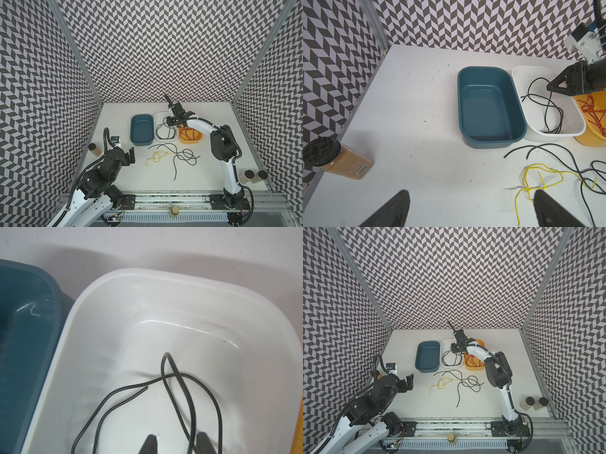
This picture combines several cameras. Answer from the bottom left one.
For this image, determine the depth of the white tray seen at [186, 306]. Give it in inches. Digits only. 5.7
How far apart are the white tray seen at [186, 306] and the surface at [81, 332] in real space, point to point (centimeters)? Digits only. 9.5
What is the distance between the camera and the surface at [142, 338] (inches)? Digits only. 7.0
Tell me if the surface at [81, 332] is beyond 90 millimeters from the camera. Yes
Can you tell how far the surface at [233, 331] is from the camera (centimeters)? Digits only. 14.3
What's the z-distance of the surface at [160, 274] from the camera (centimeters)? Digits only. 11.9
